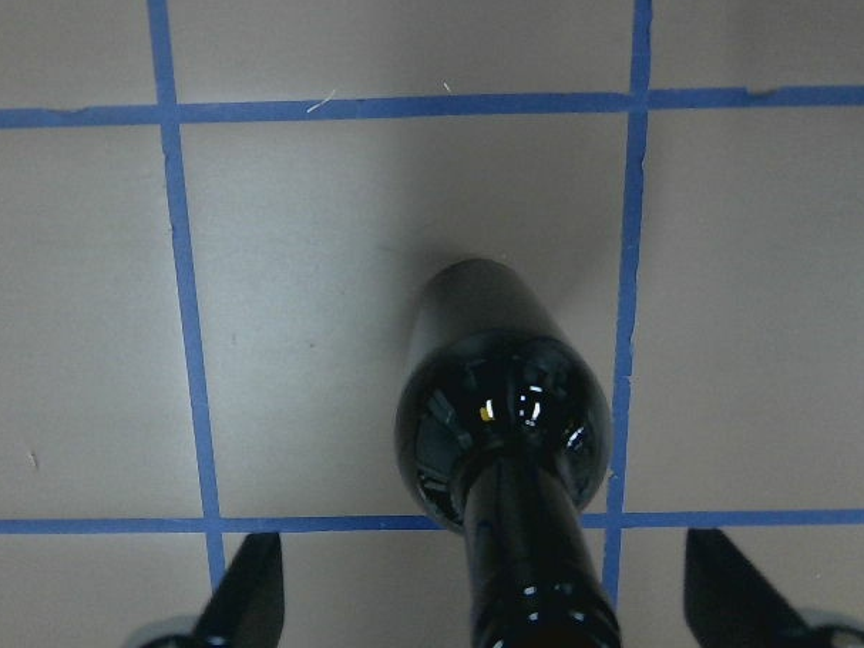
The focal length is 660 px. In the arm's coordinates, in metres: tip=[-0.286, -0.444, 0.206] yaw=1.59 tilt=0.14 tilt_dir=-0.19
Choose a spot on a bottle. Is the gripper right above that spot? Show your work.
Bottle: at (501, 419)
Where the gripper would land: (478, 544)
Offset right in the picture ≈ 0.008 m
Offset up in the picture ≈ 0.016 m
Picture right, in the arm's axes = (cos(yaw), sin(yaw)) = (cos(1.59), sin(1.59)) = (-0.019, 1.000)
Picture up, in the arm's axes = (-sin(yaw), cos(yaw)) = (-1.000, -0.019)
Move = offset right × picture right + offset up × picture up = 0.008 × (-0.019, 1.000) + 0.016 × (-1.000, -0.019) = (-0.016, 0.008) m
New position = tip + move = (-0.286, -0.444) + (-0.016, 0.008) = (-0.302, -0.436) m
Length of the move = √((-0.016)² + 0.008²) = 0.018 m
Lined up (within 0.02 m)? 0.018 < 0.02, so yes
